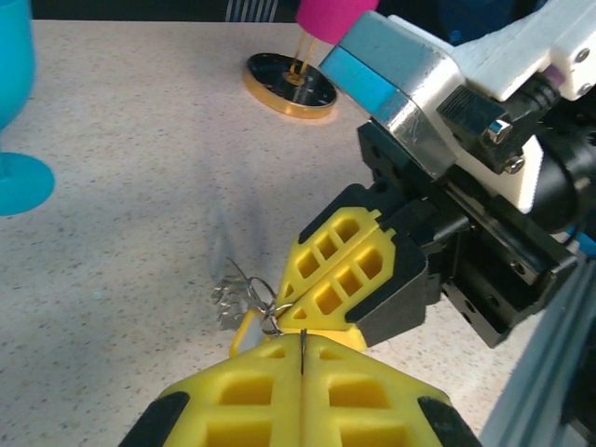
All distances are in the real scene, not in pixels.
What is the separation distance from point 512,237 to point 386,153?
6.0 cm

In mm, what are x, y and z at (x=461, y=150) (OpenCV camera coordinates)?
(48, -21, 106)

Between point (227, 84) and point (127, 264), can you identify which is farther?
point (227, 84)

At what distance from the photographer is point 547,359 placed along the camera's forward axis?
0.409 m

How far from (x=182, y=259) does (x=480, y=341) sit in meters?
0.318

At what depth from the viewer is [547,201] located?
0.145m

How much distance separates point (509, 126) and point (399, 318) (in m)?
0.091

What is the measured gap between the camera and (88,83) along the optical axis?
0.436 meters

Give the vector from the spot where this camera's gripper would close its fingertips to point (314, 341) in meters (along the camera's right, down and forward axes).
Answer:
(0.003, -0.007, -0.008)

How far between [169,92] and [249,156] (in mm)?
146

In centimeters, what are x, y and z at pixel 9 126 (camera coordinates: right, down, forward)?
(-28.6, -9.6, 35.6)

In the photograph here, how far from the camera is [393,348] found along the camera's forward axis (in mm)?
341

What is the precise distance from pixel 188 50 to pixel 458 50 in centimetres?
56.7

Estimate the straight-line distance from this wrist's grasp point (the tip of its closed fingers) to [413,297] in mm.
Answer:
66

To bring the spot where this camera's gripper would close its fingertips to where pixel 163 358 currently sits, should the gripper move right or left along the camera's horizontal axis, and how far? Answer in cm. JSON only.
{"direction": "left", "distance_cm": 10.1}

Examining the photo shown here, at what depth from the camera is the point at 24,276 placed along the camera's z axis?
272 millimetres

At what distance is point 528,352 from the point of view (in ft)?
1.321

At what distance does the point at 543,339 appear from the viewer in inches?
16.73

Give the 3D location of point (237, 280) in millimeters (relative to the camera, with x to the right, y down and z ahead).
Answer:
(-53, 51, 322)

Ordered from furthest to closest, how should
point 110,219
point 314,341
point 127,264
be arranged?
point 110,219
point 127,264
point 314,341

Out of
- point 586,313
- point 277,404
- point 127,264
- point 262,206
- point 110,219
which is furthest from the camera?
point 586,313

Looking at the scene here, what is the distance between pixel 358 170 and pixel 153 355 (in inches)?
13.95

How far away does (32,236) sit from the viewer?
11.53 inches

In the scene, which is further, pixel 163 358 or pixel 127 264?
pixel 127 264

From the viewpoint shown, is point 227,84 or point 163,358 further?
point 227,84

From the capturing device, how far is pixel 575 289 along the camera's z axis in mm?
510

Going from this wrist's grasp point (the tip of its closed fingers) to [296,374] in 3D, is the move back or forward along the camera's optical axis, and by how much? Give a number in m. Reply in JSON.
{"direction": "back", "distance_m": 0.023}
